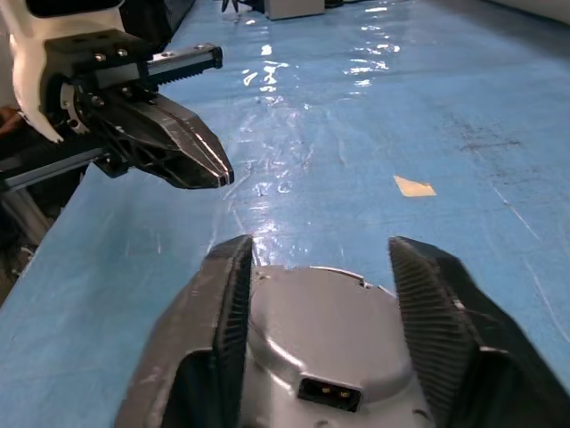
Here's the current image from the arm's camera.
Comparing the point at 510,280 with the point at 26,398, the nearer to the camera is the point at 26,398.
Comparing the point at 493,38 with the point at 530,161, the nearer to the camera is the point at 530,161.
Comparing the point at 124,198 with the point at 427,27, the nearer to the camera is the point at 124,198.
